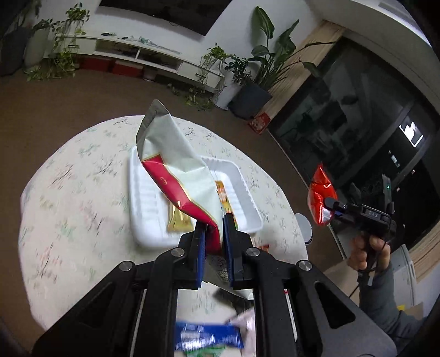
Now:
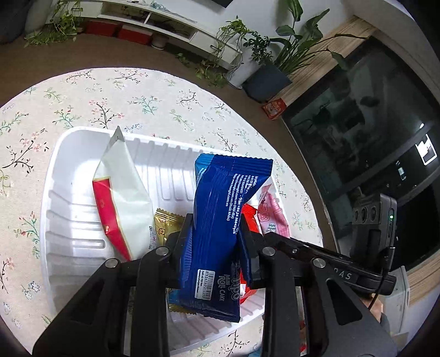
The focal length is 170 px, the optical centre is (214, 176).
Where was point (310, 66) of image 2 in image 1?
[288, 79]
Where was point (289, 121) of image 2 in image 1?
[275, 133]
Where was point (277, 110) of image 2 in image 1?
[262, 124]
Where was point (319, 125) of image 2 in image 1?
[305, 131]
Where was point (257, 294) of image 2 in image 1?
hidden
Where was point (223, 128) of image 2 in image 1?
[213, 149]
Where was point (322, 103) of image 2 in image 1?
[305, 110]
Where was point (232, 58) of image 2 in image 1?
[216, 82]
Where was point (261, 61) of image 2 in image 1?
[241, 82]
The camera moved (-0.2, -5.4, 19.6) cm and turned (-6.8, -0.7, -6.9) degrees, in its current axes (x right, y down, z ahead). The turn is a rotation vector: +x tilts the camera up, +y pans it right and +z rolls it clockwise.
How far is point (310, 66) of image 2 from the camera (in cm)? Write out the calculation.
In image 1: (288, 79)
Lens distortion: too large to triangulate
Depth by eye ≈ 179.0 cm
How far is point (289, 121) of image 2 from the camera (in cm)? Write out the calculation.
In image 1: (275, 133)
Lens distortion: too large to triangulate
Depth by eye ≈ 260.0 cm
